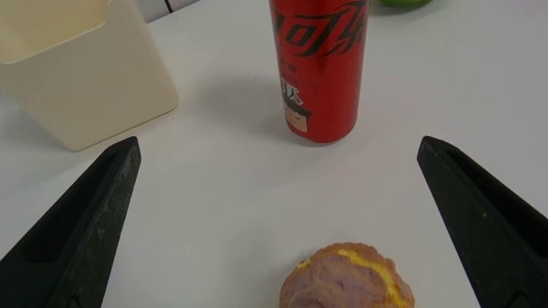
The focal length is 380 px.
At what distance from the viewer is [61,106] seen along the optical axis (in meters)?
0.28

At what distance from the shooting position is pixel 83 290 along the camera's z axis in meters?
0.08

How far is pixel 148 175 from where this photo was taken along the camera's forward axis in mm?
311

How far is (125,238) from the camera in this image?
11.13 inches

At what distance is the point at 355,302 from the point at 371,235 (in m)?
0.08

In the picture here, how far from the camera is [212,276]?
26.0 centimetres

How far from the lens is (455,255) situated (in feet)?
0.81

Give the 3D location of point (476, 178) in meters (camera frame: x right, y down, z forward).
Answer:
(0.053, 0.007, 0.104)

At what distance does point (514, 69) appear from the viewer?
1.039 feet

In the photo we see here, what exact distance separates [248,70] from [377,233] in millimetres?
190

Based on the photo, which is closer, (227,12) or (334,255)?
(334,255)

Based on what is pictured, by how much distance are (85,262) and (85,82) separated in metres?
0.23

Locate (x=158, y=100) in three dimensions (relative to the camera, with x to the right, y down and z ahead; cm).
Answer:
(-10.1, -4.7, 32.7)

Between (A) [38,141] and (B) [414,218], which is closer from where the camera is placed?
(B) [414,218]

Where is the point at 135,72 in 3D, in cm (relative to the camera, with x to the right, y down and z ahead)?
(-10.8, -6.4, 29.1)

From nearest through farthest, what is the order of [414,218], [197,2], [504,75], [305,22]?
1. [305,22]
2. [414,218]
3. [504,75]
4. [197,2]

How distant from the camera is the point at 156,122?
1.118 ft

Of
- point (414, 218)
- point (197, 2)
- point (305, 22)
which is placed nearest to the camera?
point (305, 22)

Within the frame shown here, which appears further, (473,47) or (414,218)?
(473,47)

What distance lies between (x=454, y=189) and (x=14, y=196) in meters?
0.35

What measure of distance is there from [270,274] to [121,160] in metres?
0.17

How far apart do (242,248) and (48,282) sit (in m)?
0.21

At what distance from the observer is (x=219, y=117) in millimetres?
334
